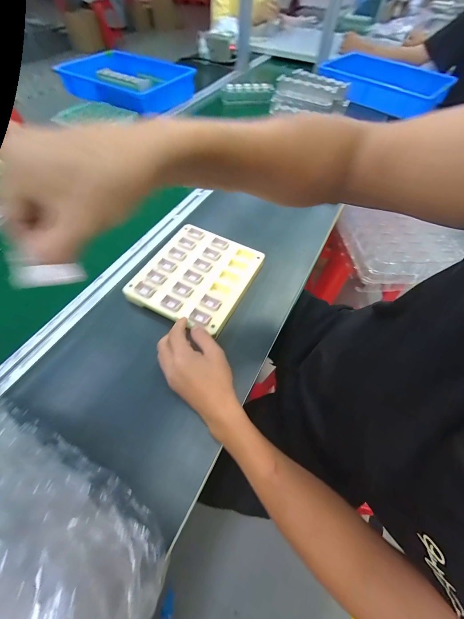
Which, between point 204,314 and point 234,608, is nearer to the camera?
point 204,314

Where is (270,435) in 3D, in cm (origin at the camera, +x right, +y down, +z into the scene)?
(6.8, 21.9, 44.1)

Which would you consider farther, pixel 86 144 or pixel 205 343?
pixel 205 343

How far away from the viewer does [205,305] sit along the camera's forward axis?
1.363 ft

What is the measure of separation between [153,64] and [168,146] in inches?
46.82

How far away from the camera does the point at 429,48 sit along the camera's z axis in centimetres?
103.5

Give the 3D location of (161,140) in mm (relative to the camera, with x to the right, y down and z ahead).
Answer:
(-47, -112, 168)

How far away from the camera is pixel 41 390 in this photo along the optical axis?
33.3 centimetres

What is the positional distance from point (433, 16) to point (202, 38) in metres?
1.553

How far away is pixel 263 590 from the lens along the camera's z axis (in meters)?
0.829

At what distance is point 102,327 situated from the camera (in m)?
0.400

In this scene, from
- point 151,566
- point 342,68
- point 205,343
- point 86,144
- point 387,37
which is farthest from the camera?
point 387,37

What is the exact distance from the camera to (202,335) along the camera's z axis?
0.347 m

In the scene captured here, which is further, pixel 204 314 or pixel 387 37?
pixel 387 37

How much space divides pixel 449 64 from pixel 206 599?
2130mm

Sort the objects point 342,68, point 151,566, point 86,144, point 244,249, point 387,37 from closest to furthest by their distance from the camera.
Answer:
point 86,144 → point 151,566 → point 244,249 → point 342,68 → point 387,37

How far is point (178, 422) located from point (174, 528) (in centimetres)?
12.1

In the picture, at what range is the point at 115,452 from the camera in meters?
0.319

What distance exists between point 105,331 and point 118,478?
0.203 meters

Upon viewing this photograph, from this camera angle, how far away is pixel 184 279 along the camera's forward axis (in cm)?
44.3

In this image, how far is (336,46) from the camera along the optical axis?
1.337 metres

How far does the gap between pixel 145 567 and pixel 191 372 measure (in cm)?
17.4

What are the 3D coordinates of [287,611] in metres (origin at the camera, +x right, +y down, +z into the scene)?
(0.176, 0.959, 0.807)
